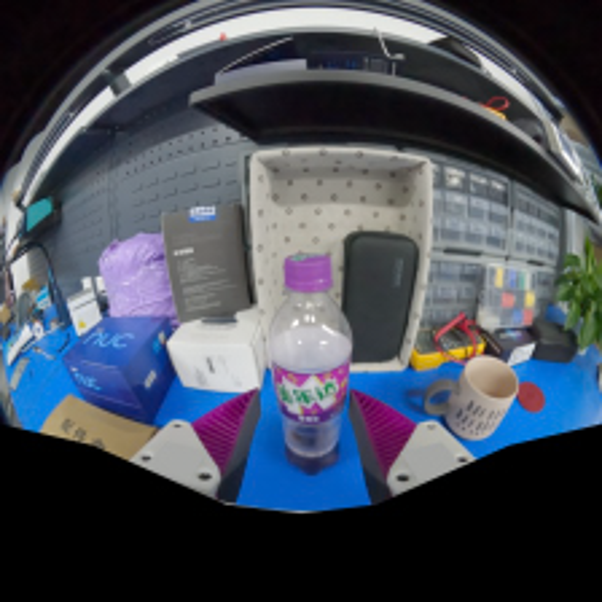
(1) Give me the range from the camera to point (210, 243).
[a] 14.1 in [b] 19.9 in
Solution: a
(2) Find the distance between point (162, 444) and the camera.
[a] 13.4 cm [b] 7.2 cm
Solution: b
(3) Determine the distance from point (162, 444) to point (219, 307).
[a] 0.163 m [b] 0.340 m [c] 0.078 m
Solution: b
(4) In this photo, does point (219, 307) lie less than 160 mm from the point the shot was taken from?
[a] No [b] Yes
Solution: a
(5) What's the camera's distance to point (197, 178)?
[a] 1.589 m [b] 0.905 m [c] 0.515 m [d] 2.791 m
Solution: c
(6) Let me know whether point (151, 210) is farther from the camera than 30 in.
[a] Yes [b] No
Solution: b
